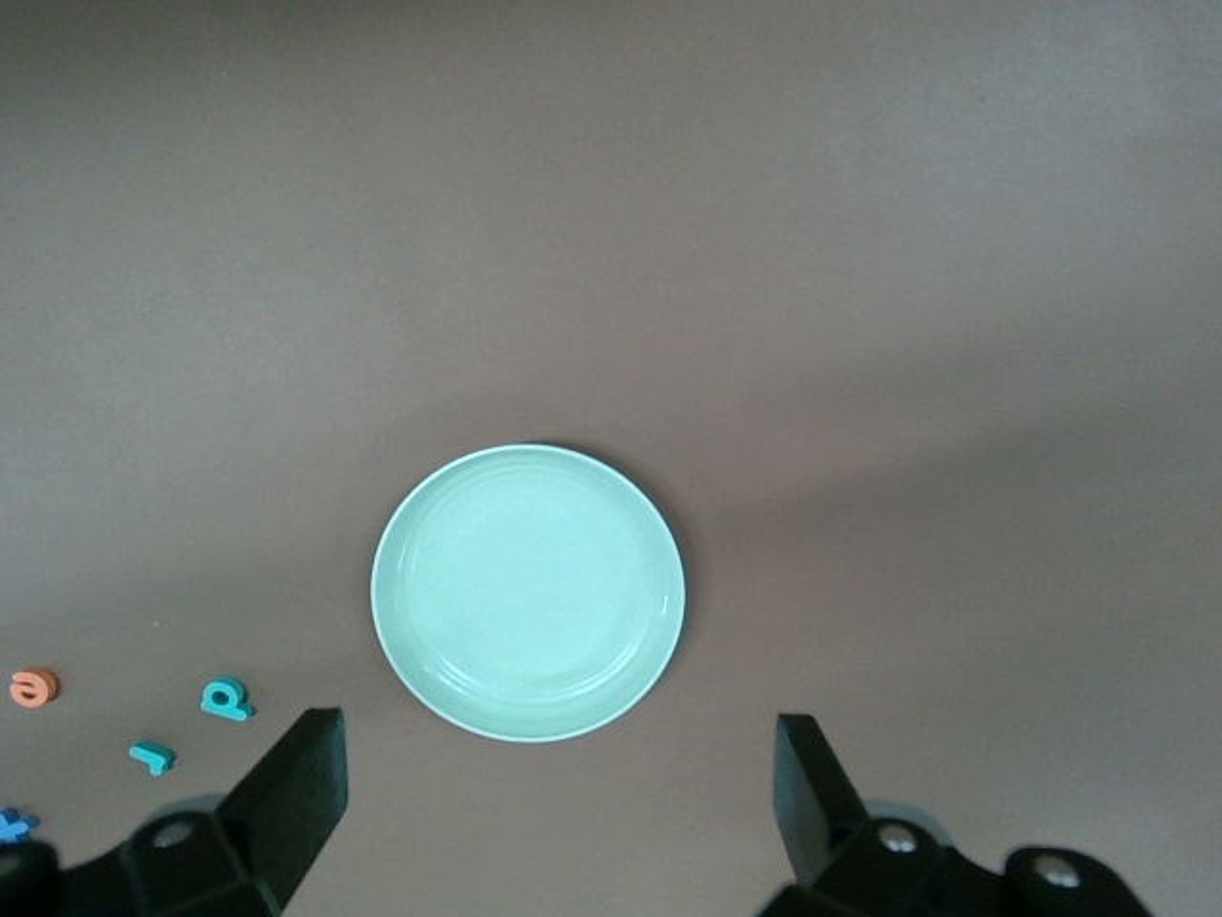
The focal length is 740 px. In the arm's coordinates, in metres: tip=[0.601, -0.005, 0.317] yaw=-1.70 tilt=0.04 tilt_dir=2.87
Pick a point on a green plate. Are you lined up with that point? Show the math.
Green plate: at (526, 593)
Where the gripper would land: (596, 480)
Offset right in the picture ≈ -0.049 m
Offset up in the picture ≈ -0.076 m
Picture right, in the arm's axes = (cos(yaw), sin(yaw)) = (cos(-1.70), sin(-1.70)) = (-0.129, -0.992)
Picture up, in the arm's axes = (-sin(yaw), cos(yaw)) = (0.992, -0.129)
Move = offset right × picture right + offset up × picture up = -0.049 × (-0.129, -0.992) + (-0.076) × (0.992, -0.129) = (-0.069, 0.058) m
New position = tip + move = (0.601, -0.005) + (-0.069, 0.058) = (0.532, 0.053) m
Distance to move = √((-0.069)² + 0.058²) = 0.090 m
Lined up (within 0.02 m)? 0.090 ≥ 0.02, so no
